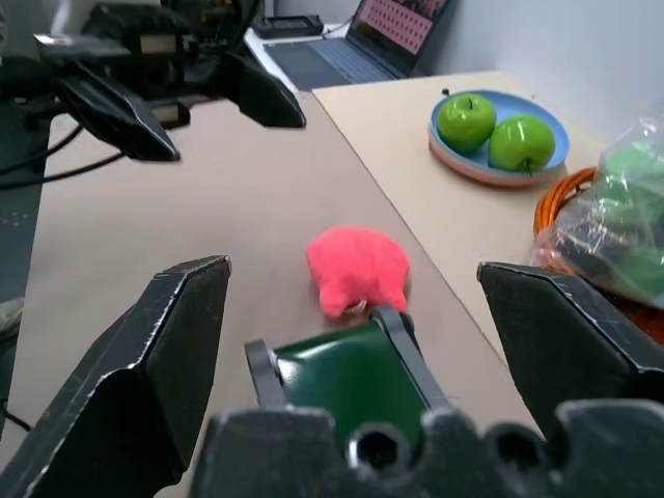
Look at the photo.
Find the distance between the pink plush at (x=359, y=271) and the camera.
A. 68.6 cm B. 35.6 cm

B

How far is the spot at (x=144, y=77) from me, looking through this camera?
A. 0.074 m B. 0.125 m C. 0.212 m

C

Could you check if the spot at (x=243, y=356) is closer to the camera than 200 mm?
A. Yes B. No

B

